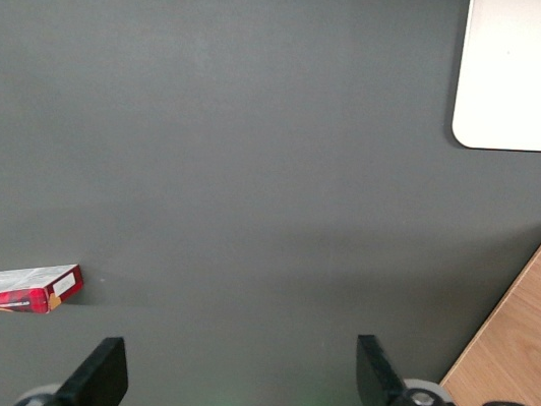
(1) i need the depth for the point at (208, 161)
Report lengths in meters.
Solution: 0.614 meters
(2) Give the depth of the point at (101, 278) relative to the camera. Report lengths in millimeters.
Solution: 658 millimeters
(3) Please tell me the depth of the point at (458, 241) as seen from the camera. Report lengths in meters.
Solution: 0.628 meters
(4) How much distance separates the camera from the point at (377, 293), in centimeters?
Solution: 64.9 centimeters
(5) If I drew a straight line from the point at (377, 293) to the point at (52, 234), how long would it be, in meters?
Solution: 0.547 meters
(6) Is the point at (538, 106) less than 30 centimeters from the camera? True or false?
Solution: false
